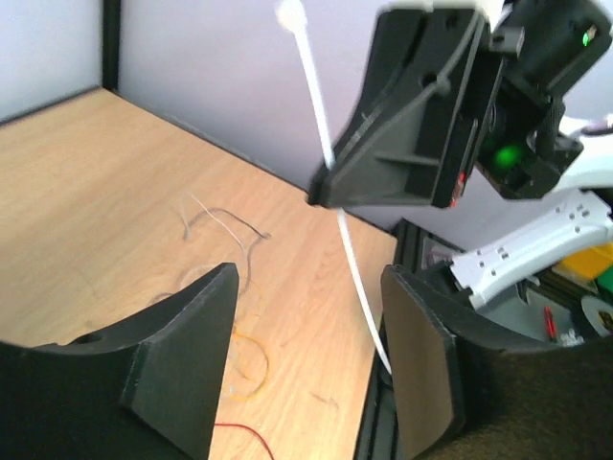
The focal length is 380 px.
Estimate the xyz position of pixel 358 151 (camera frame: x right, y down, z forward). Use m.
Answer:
(0.023, -0.035, 0.166)

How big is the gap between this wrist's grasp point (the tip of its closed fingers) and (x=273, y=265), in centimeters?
46.5

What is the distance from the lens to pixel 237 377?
1.516ft

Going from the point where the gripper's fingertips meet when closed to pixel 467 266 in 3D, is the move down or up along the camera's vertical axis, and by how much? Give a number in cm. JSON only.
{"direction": "down", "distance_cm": 2.9}

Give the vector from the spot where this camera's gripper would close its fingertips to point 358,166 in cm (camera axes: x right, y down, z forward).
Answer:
(2.9, -4.7, 1.9)

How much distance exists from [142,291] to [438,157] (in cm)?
43.3

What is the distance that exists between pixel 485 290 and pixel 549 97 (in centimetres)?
29.1

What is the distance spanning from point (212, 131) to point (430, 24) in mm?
734

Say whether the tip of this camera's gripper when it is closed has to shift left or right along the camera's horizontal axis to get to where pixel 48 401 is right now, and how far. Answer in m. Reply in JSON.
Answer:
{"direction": "left", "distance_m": 0.027}

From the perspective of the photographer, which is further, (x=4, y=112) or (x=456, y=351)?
(x=4, y=112)

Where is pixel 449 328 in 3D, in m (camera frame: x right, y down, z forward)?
(0.031, 0.021, 0.081)

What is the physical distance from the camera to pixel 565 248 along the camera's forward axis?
0.447m

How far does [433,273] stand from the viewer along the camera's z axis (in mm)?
505

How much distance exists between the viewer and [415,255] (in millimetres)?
762

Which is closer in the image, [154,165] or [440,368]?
[440,368]

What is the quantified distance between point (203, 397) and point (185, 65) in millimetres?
810

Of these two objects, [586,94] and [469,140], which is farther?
[586,94]

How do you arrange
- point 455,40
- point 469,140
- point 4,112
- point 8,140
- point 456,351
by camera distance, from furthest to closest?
point 4,112 → point 8,140 → point 469,140 → point 455,40 → point 456,351

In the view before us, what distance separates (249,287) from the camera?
0.564 meters

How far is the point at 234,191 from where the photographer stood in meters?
0.706

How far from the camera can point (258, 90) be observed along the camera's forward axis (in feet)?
2.498

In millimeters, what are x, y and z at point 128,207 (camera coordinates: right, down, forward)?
(-282, -37, 590)

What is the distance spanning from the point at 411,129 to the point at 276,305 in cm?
41.5

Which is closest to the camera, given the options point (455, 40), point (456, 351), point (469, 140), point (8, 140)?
point (456, 351)

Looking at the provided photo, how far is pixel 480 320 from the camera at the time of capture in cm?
8.7

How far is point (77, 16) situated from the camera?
69.1 cm

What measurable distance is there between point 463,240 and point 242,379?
0.592m
